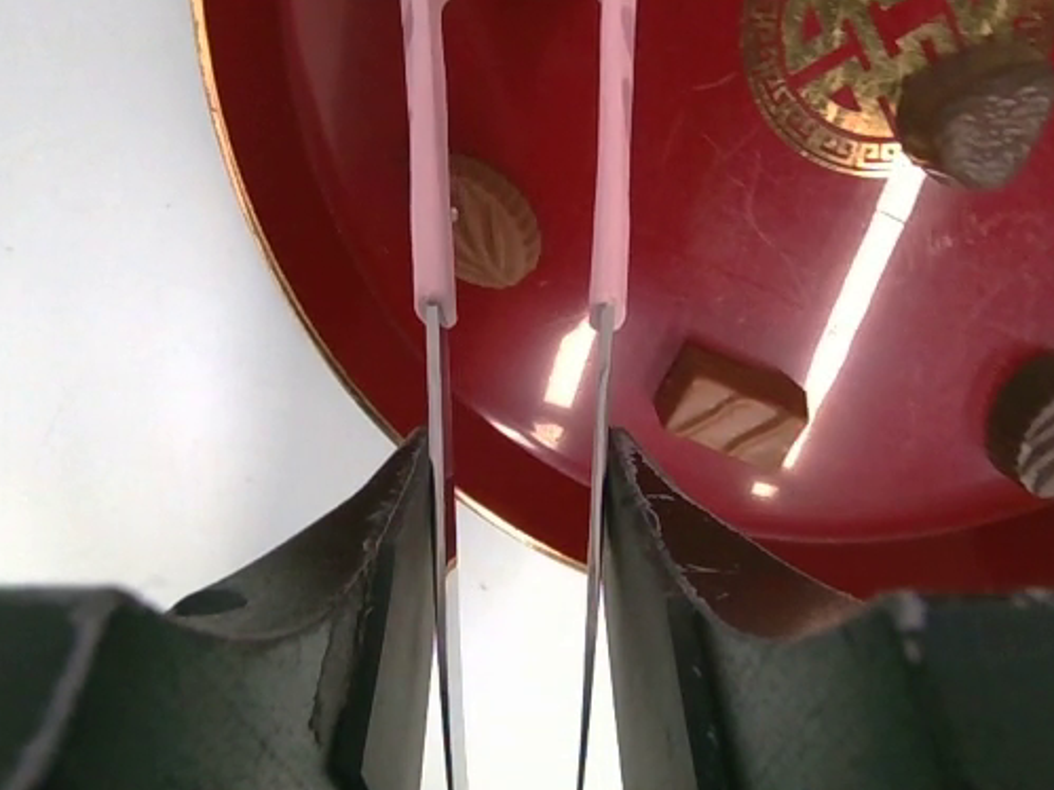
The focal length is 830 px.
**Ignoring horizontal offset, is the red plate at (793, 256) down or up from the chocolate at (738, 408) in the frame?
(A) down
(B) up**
(B) up

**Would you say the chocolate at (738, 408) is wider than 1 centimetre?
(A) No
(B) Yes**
(B) Yes

